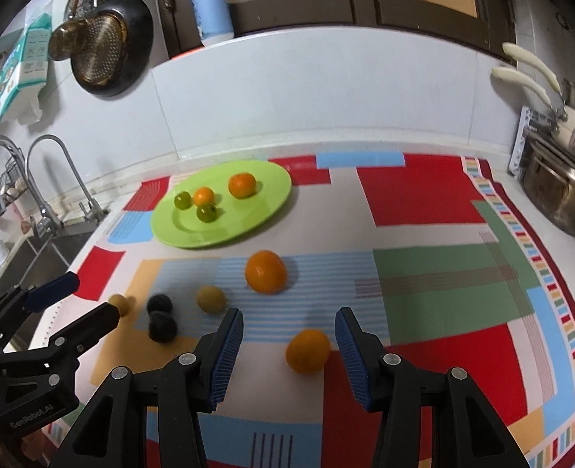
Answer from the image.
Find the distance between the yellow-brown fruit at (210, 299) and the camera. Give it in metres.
The camera is 0.203 m from the yellow-brown fruit at (210, 299).
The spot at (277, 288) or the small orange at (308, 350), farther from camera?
The spot at (277, 288), I'd say.
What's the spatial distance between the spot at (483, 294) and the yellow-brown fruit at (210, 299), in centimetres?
They're about 27.3 cm apart.
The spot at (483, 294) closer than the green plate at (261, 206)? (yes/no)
Yes.
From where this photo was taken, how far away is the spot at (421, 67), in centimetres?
Estimated at 28.5 cm.
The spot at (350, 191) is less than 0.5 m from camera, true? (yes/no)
Yes.
